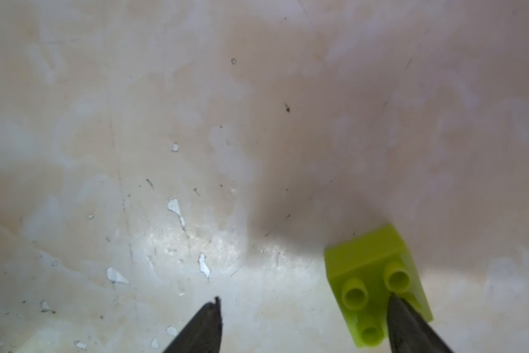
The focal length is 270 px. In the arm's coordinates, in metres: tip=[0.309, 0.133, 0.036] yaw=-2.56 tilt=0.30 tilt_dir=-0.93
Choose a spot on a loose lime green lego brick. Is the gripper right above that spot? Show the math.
Loose lime green lego brick: pixel (377, 284)
Going straight down, the gripper lands at: (307, 275)
Error right in the picture ≈ 0.027 m
Error up in the picture ≈ 0.007 m (measured parallel to the ground, though from here the point appears below the landing spot)
Picture right, in the arm's axes = (cos(yaw), sin(yaw)) = (cos(-2.56), sin(-2.56)) = (-0.836, -0.549)
Picture up, in the arm's axes = (-sin(yaw), cos(yaw)) = (0.549, -0.836)
Move = error right × picture right + error up × picture up = 0.027 × (-0.836, -0.549) + 0.007 × (0.549, -0.836) = (-0.019, -0.021) m
Goal = tip + move = (0.309, 0.133) + (-0.019, -0.021) = (0.290, 0.112) m
Length of the move = √((-0.019)² + (-0.021)²) = 0.028 m
Lined up (within 0.02 m)? 0.028 ≥ 0.02, so no
